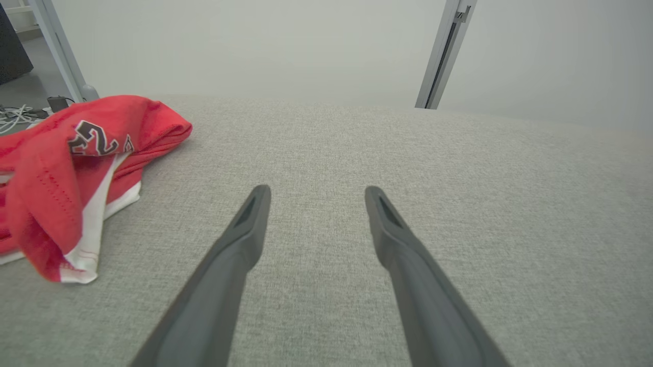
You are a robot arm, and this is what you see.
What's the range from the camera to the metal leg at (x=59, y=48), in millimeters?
678

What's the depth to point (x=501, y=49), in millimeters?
610

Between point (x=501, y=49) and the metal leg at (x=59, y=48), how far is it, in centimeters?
121.7

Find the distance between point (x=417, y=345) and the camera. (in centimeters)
6.1

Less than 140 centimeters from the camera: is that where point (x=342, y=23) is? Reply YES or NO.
YES

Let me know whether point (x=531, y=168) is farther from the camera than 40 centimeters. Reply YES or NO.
NO

